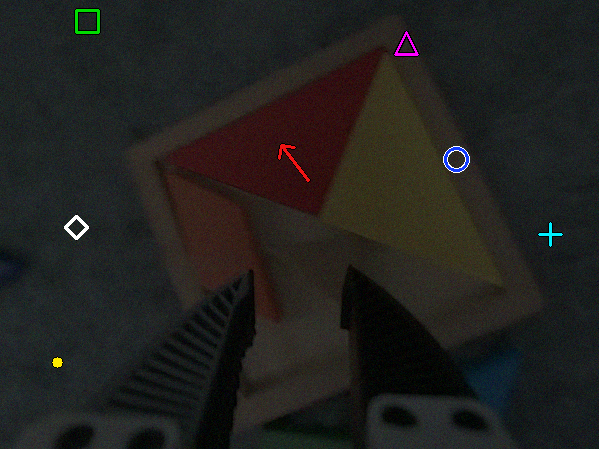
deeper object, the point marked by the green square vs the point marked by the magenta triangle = the point marked by the green square
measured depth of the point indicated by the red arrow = 7 in
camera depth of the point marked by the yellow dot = 7 in
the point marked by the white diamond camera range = 7 in
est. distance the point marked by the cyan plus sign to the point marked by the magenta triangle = 4 in
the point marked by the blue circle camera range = 6 in
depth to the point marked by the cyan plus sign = 6 in
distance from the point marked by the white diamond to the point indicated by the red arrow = 4 in
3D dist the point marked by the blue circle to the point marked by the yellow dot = 7 in
